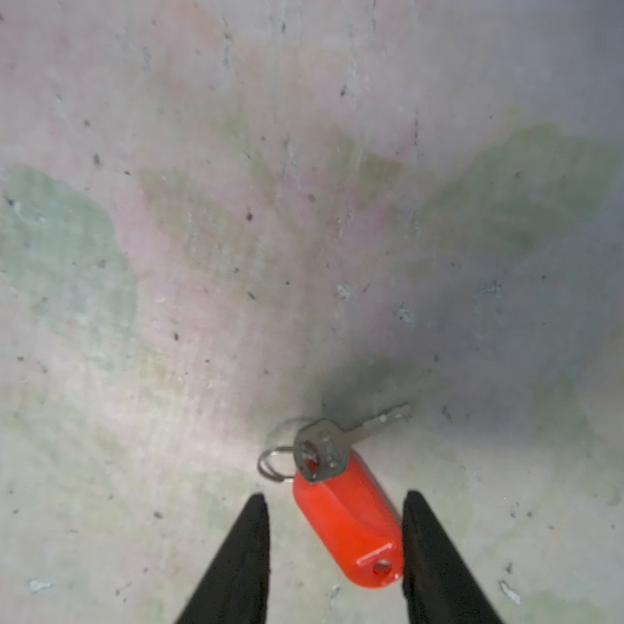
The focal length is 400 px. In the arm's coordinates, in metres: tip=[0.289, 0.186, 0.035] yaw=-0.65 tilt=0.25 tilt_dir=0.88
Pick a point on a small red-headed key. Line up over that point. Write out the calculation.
Small red-headed key: pixel (342, 501)
Spot straight below the gripper: (326, 470)
Gap right in the image ≈ 0.005 m
Gap up in the image ≈ -0.008 m
Image right, in the arm's axes = (cos(yaw), sin(yaw)) = (cos(-0.65), sin(-0.65)) = (0.796, -0.605)
Image up, in the arm's axes = (-sin(yaw), cos(yaw)) = (0.605, 0.796)
Move = gap right × image right + gap up × image up = 0.005 × (0.796, -0.605) + (-0.008) × (0.605, 0.796) = (-0.001, -0.009) m
Target = tip + move = (0.289, 0.186) + (-0.001, -0.009) = (0.288, 0.177) m
Length of the move = √((-0.001)² + (-0.009)²) = 0.009 m
Lined up before the move (within 0.02 m)? 0.009 < 0.02, so yes
